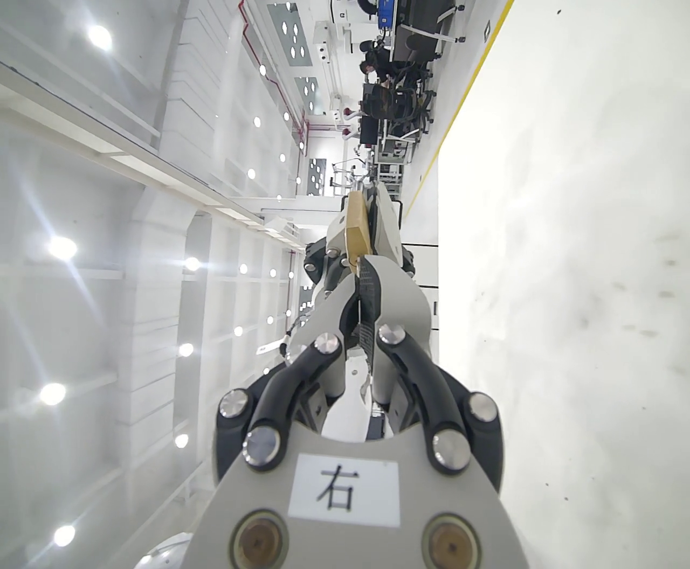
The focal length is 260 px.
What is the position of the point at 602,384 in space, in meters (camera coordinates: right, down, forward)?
(0.175, 0.080, 0.167)

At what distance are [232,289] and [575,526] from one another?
210.58 inches

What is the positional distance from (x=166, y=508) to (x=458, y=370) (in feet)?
17.189

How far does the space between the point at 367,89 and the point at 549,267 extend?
16.454ft

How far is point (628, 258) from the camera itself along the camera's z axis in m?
0.153

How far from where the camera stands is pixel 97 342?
104.78 inches

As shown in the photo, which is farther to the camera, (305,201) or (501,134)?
(305,201)

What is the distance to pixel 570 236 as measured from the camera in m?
0.205

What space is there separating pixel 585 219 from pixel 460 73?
134.05 inches

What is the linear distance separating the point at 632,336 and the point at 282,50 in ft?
23.887

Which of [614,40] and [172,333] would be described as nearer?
[614,40]

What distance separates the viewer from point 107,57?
2.449 metres

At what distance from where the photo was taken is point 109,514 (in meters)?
2.555

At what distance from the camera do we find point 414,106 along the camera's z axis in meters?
4.195

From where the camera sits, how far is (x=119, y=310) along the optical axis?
2929mm

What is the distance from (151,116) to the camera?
306.8 centimetres

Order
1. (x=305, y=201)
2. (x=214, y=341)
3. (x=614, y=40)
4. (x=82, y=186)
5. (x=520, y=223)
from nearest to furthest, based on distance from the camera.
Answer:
(x=614, y=40), (x=520, y=223), (x=82, y=186), (x=214, y=341), (x=305, y=201)

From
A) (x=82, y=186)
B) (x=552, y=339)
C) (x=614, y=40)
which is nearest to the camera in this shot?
(x=614, y=40)

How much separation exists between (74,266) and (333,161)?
18.104 ft

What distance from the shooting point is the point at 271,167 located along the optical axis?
5.826 meters

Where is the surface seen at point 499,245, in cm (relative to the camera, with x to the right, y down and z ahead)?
(18.8, -3.1, 32.1)

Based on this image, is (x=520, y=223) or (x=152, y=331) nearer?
(x=520, y=223)

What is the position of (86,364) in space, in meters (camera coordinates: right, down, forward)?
(-2.895, 1.035, 2.548)
